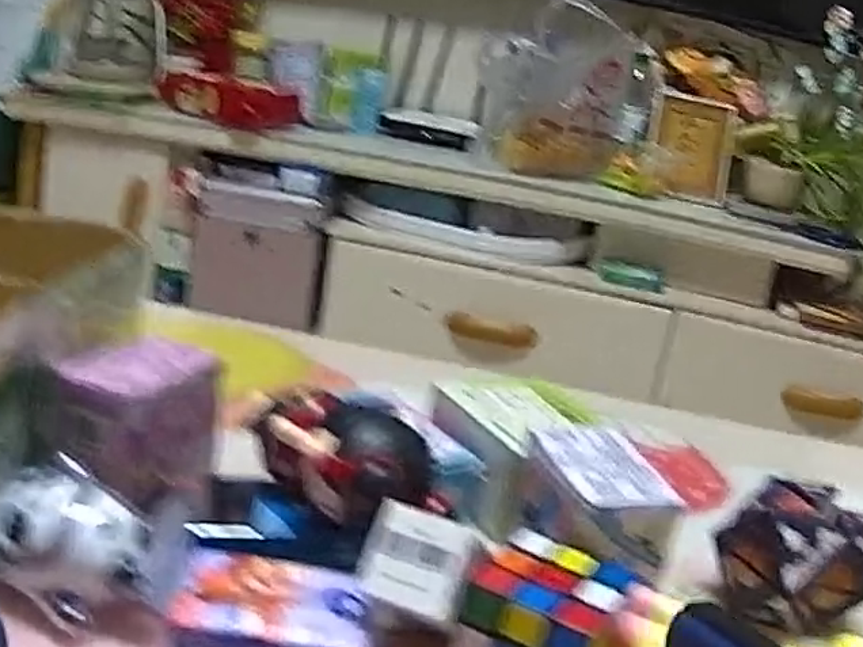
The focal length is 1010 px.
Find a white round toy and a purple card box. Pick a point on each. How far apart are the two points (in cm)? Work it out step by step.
White round toy: at (63, 531), depth ≈ 36.1 cm
Purple card box: at (272, 619), depth ≈ 35.3 cm
Offset in the image plane ≈ 8.4 cm
Depth offset = 36.1 − 35.3 = 0.8 cm
Distance = √(offset in the image plane² + depth offset²) = √(8.4² + 0.8²) = 8.4 cm
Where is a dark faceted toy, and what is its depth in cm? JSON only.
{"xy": [801, 550], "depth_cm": 40.7}
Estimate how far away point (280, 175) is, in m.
1.55
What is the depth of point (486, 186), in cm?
148.3
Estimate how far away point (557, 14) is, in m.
1.43
